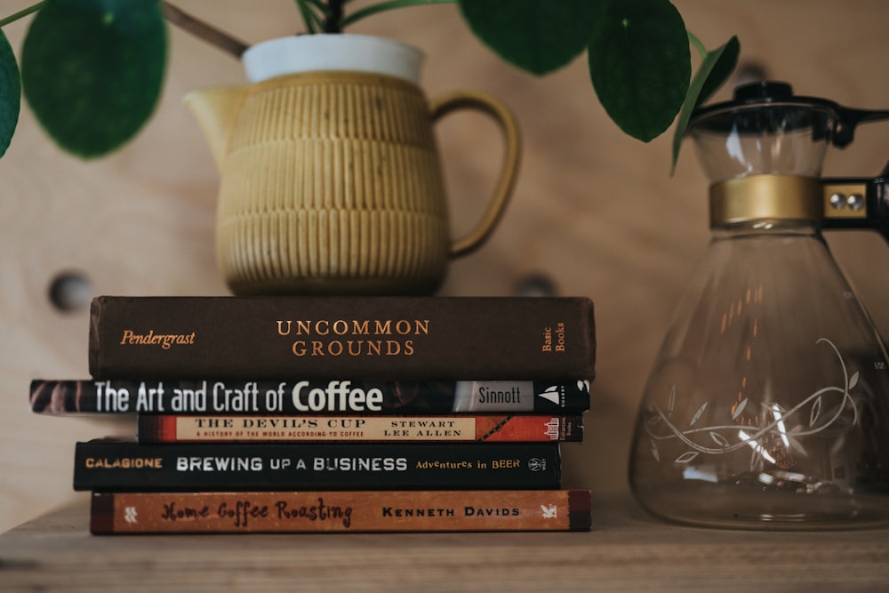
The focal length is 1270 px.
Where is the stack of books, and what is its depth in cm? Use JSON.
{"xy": [332, 412], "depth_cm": 53.4}
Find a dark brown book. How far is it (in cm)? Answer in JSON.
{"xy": [345, 339], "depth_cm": 53.6}
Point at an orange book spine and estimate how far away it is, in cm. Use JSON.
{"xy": [339, 511], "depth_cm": 52.8}
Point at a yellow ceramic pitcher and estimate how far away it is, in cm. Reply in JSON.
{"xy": [338, 171], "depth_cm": 56.9}
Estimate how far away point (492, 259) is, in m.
0.707
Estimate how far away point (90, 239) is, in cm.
69.3
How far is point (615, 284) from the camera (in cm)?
70.8
